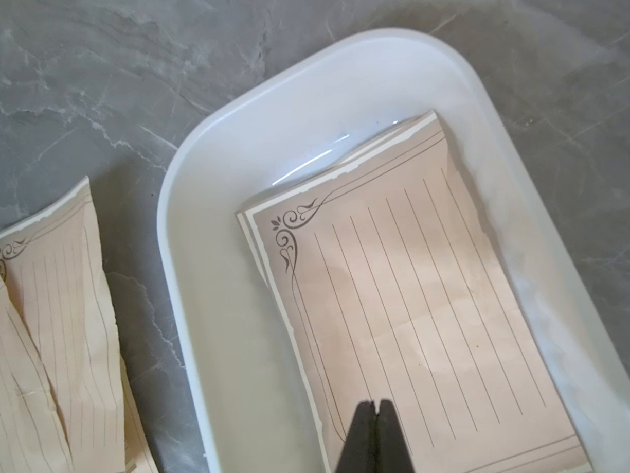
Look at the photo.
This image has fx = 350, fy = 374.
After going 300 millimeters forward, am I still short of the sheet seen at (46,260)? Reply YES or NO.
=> NO
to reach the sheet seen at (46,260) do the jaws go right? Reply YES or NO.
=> NO
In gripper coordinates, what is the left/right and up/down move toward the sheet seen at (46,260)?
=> left by 228 millimeters; down by 43 millimeters
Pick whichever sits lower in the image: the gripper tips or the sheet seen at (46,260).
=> the gripper tips
